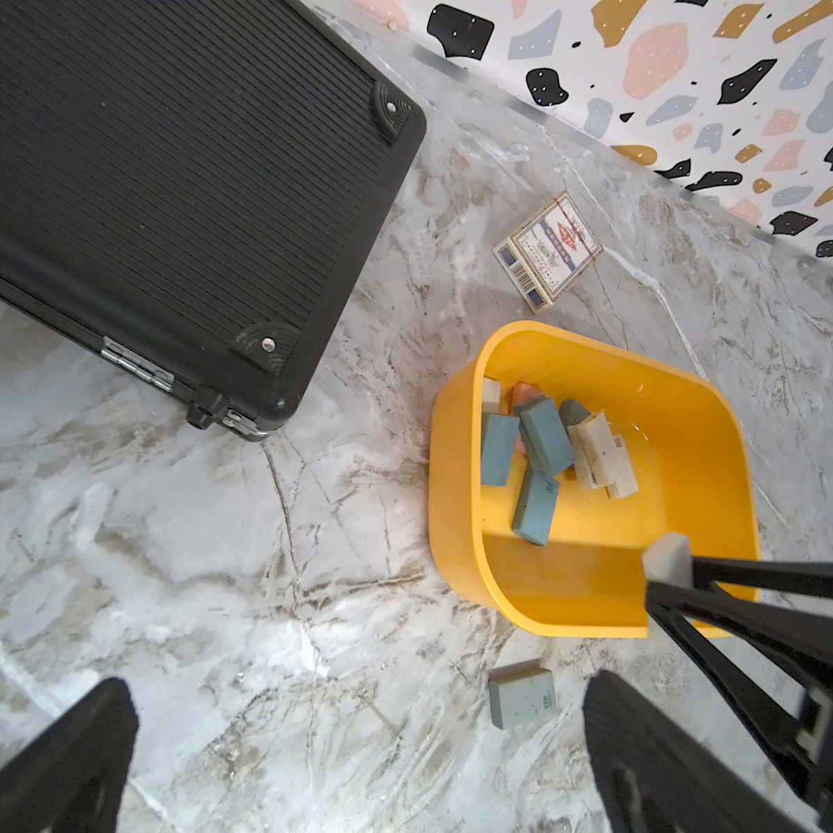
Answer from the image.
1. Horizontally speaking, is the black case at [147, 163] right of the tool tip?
No
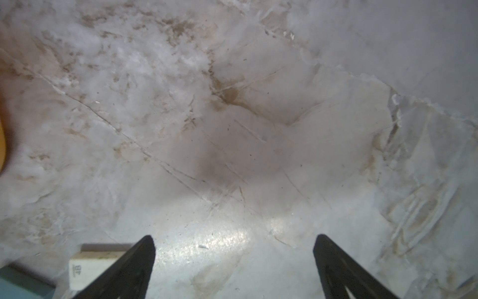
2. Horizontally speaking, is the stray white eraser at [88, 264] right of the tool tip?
No
